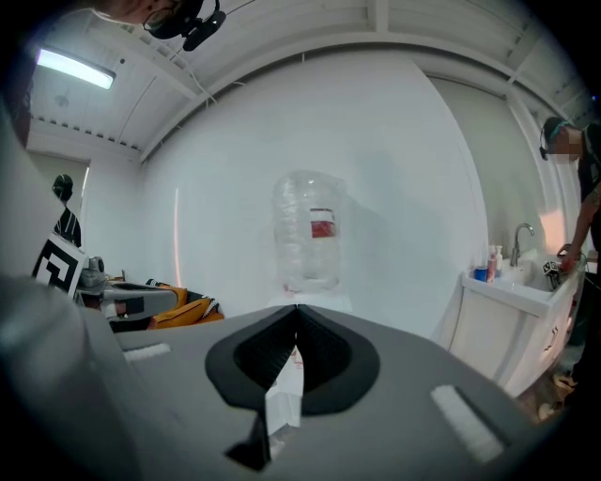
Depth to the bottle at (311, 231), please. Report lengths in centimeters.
48.9 cm
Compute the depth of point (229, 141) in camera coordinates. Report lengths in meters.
1.008 m
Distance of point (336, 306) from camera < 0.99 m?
yes
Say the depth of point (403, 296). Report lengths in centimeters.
62.7 cm
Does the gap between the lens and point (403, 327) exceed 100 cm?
no
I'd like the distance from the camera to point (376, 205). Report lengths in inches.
27.0 in
